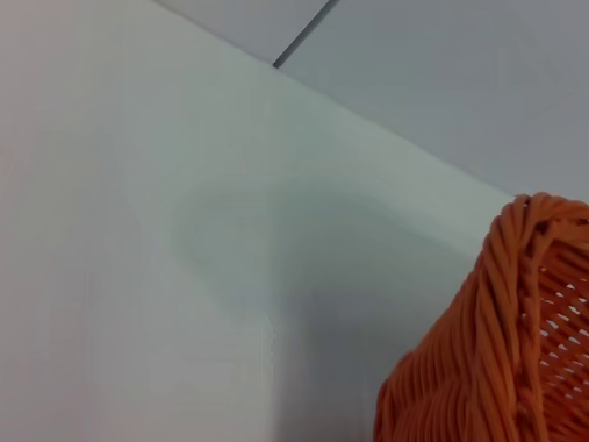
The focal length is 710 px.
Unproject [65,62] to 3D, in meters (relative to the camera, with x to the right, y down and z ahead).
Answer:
(-0.101, -0.070, 0.313)

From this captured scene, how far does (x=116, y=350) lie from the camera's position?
0.264 metres

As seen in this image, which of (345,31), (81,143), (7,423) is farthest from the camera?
(345,31)

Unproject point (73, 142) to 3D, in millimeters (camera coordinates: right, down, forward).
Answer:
(-92, -33, 296)

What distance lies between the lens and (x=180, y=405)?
0.883 ft

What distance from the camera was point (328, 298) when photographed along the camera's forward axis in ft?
1.132

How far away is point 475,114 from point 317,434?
9.01 inches

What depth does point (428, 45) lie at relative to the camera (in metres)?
0.390

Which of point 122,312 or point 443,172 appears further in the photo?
point 443,172

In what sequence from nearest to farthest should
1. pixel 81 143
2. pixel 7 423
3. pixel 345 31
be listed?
pixel 7 423 < pixel 81 143 < pixel 345 31

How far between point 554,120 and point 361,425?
9.22 inches

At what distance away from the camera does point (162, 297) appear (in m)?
0.287

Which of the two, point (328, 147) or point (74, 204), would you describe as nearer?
point (74, 204)

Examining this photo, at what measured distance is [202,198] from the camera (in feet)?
1.073

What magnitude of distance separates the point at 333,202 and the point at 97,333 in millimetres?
163

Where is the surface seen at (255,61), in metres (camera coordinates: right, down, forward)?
(-0.022, -0.091, 0.401)

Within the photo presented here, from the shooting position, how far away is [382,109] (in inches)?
17.02

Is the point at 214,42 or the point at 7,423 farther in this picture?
the point at 214,42

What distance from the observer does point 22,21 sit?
30.7 centimetres

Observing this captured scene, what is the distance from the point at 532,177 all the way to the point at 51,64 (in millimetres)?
323

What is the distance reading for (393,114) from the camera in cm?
43.6

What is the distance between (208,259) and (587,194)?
0.310m

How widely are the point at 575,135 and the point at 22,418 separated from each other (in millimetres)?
362
